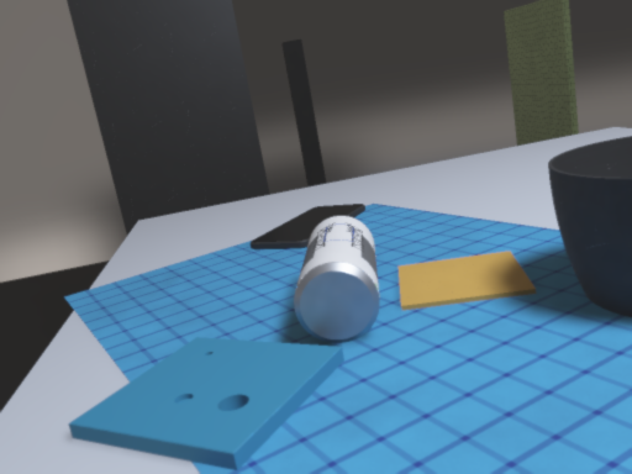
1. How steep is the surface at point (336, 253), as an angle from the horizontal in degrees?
8
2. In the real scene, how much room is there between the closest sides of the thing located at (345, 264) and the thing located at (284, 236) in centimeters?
11.5
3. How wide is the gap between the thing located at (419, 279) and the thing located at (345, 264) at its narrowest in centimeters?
1.9
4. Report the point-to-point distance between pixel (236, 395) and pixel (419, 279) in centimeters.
19.2
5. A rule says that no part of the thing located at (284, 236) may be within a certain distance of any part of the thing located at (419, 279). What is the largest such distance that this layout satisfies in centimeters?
14.2
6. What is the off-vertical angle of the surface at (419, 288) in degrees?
90
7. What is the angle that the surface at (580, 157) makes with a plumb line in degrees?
1
